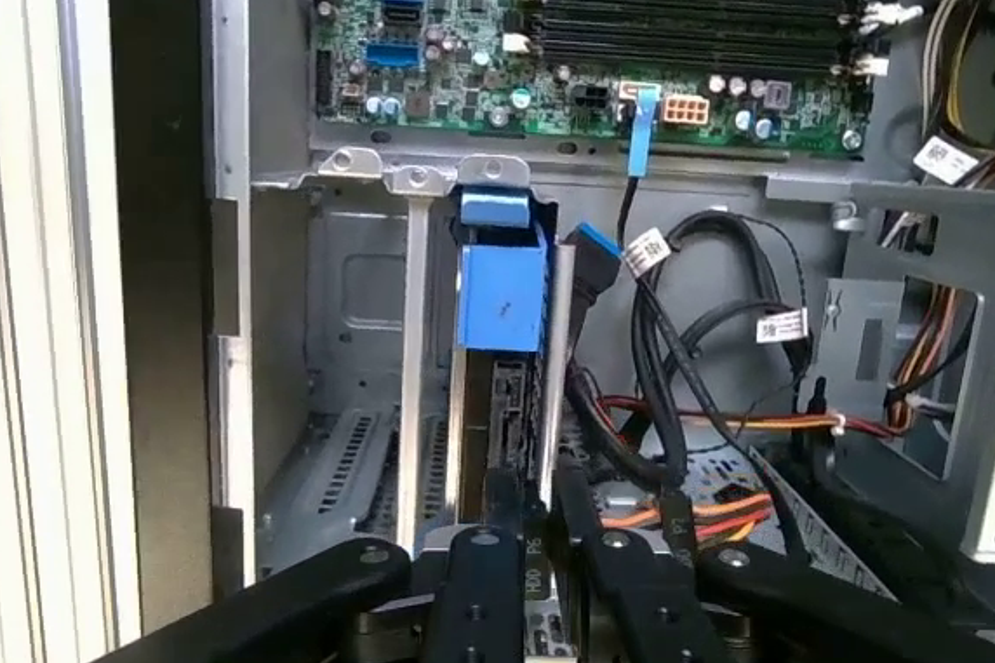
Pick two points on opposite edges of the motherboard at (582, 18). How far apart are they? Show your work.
Real size ≈ 23.1 cm
Endpoints: (315, 18), (865, 18)
Size in the image = 865 - 315 = 550 px
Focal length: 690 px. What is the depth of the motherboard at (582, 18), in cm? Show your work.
Distance from the camera = focal length × real size / size in the image = 690 × 23.1 / 550 = 29.0 cm
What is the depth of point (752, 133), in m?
0.301
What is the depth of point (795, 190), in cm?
31.5
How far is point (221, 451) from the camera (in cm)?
17.0
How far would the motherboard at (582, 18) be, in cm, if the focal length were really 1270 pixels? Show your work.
Distance from the camera = focal length × real size / size in the image = 1270 × 23.1 / 550 = 53.3 cm
